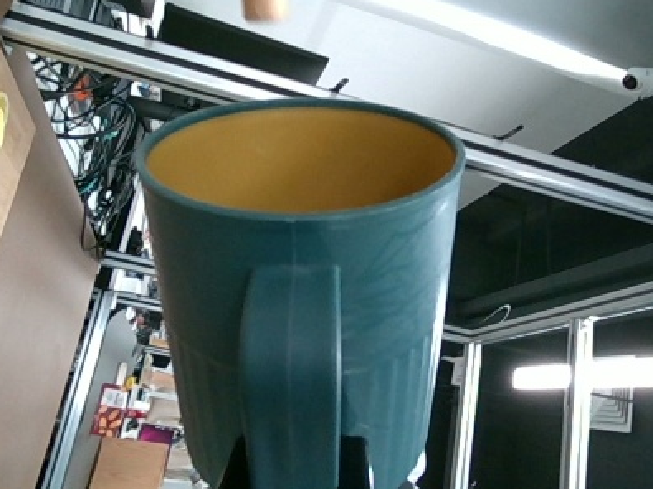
Camera-to-spot at pixel (57, 10) range?
73.0 cm

What distance separates the spot at pixel (309, 137) from the camera?
19.3 cm

What is the depth value of the spot at pixel (632, 205)?
88.2 cm

